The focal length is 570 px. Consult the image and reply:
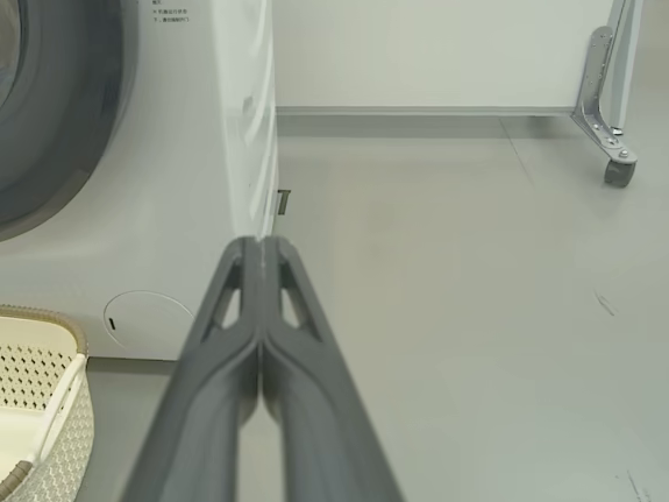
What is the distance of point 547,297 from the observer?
0.783m

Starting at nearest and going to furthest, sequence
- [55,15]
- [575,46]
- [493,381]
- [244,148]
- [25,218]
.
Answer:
[55,15]
[25,218]
[244,148]
[493,381]
[575,46]

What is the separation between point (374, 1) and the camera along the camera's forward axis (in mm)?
977

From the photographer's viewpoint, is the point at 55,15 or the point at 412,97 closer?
the point at 55,15

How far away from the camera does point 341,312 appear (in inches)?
29.42

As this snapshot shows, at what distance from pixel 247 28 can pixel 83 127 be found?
0.711 feet

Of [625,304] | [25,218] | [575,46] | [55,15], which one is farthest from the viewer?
[575,46]

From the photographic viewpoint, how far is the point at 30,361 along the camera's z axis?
0.543m

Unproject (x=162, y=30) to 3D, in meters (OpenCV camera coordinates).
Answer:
(-0.131, -0.170, 0.418)

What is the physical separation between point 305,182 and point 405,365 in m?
0.459

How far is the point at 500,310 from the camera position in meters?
0.761

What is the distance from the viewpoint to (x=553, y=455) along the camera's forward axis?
0.588 m

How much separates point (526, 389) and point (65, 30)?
0.574m

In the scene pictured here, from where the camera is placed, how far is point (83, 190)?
494 mm

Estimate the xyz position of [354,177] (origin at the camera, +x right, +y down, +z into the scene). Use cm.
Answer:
(3.3, -13.4, 104.8)

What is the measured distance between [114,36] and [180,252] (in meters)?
0.217

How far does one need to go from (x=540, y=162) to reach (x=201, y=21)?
0.829 m

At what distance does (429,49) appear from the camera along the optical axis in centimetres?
102.5

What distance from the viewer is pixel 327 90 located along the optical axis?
106.0 cm

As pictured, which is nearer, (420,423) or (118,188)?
(118,188)

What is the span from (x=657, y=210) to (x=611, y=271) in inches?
8.10

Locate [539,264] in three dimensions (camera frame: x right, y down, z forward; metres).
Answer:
(0.279, 0.019, 0.841)
